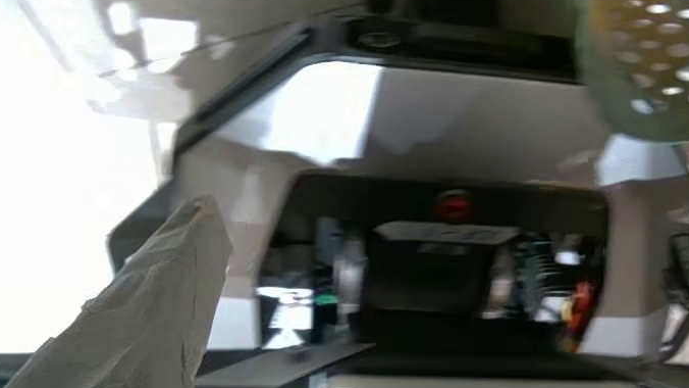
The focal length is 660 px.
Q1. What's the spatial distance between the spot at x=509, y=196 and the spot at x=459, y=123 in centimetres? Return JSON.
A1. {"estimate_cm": 8.6}

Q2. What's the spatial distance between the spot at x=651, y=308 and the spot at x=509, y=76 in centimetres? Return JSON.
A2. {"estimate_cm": 29.6}

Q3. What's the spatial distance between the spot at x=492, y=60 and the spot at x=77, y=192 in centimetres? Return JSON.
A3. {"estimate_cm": 61.3}

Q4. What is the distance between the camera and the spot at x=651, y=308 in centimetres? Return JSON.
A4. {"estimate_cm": 61.6}

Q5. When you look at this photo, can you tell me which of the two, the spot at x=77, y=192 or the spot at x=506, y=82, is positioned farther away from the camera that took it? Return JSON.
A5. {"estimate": "spot at x=77, y=192"}

